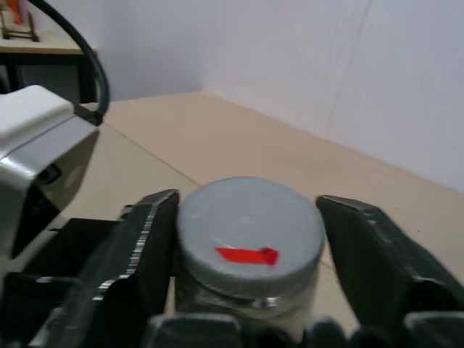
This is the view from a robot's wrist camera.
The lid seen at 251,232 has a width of 4 centimetres.
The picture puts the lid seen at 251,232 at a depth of 8 centimetres.
